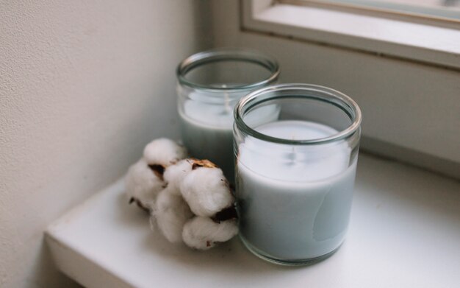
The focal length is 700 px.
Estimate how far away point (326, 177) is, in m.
0.421
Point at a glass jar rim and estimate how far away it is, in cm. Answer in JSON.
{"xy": [300, 93], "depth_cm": 48.0}
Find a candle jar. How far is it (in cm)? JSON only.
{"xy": [295, 171], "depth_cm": 42.3}
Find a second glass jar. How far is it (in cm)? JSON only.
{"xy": [219, 100], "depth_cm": 49.0}
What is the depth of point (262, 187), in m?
0.425
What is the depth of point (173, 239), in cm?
46.0
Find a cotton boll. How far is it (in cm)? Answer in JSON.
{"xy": [208, 232], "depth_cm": 44.4}
